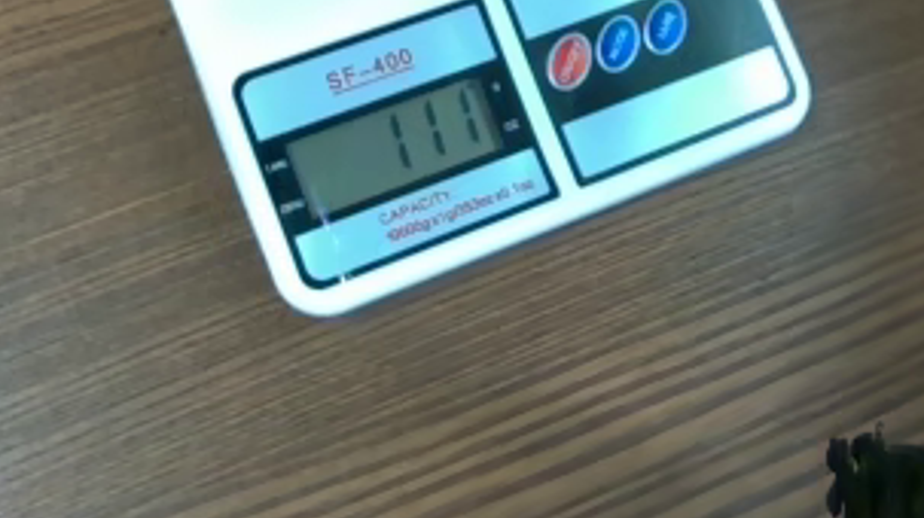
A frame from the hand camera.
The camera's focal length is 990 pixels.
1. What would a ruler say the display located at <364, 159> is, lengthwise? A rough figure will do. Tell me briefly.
around 2 inches
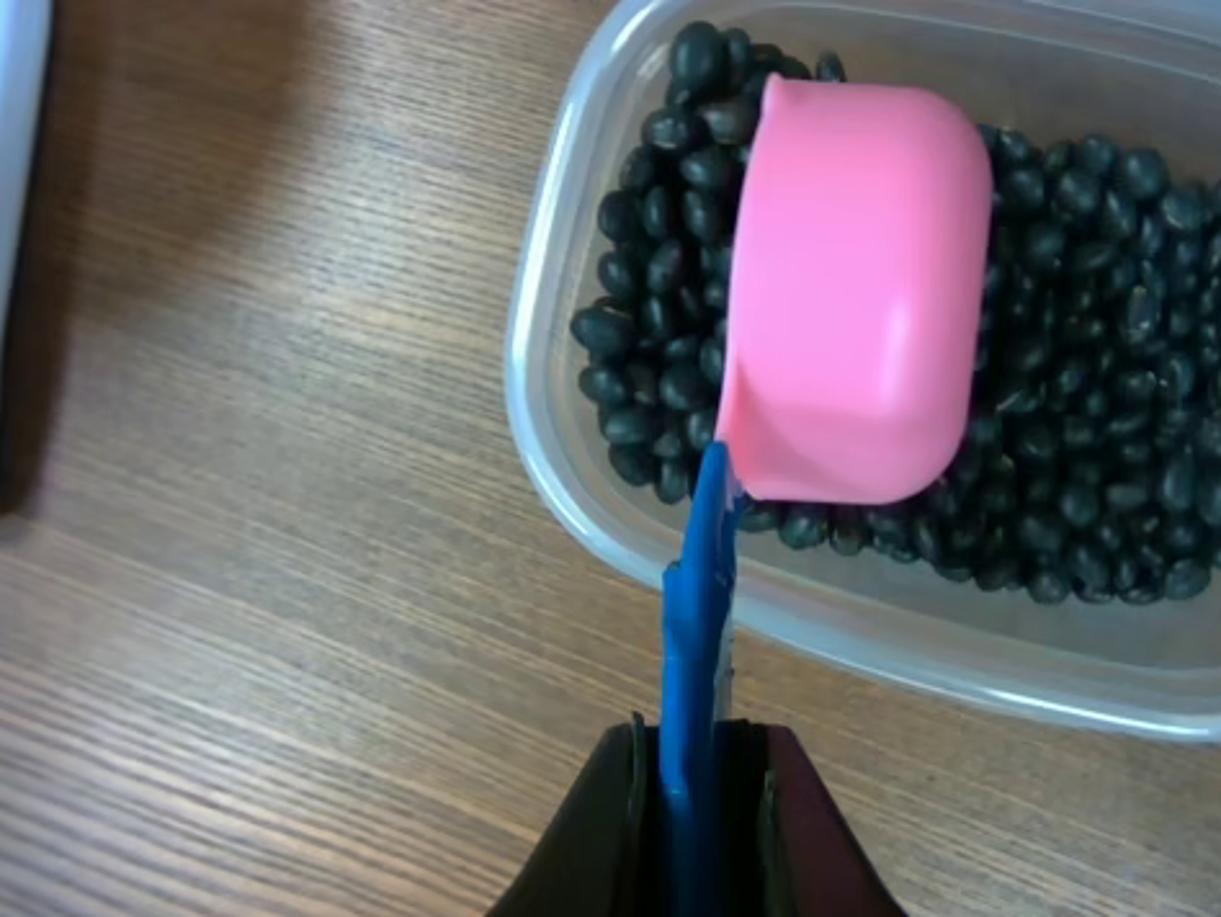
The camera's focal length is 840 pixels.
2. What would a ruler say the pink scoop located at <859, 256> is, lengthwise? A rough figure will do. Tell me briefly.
around 3 inches
